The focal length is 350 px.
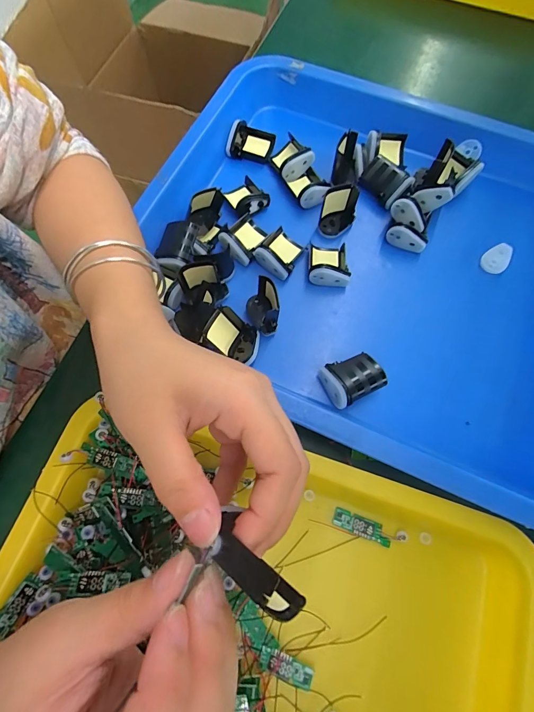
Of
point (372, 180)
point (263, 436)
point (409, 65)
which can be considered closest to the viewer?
point (263, 436)

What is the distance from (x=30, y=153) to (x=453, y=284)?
0.33 meters

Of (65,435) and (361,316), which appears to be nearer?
(65,435)

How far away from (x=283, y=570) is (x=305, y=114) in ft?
1.42

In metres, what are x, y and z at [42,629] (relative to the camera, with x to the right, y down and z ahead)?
(-0.082, 0.100, 0.127)

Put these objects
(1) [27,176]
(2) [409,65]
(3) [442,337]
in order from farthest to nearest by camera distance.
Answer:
(2) [409,65]
(3) [442,337]
(1) [27,176]

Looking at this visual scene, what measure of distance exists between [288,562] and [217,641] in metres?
0.14

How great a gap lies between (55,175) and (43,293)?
0.10 metres

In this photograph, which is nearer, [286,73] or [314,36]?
[286,73]

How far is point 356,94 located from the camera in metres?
0.35

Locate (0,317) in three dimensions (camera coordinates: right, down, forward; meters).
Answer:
(-0.170, -0.024, 0.221)

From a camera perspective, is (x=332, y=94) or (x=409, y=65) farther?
(x=409, y=65)

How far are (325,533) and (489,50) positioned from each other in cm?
61.4

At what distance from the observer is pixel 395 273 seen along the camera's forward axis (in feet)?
1.04

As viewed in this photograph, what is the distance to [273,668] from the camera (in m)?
0.22

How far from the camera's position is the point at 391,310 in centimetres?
30.6

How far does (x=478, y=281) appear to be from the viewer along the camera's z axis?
0.31 m

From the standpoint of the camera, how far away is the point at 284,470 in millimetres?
136

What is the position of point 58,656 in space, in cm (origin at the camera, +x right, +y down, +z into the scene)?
(-7.0, 10.1, 11.7)

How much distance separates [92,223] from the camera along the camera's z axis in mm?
229

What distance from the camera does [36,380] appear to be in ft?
0.98

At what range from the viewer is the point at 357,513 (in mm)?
253

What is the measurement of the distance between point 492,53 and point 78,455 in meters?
0.66
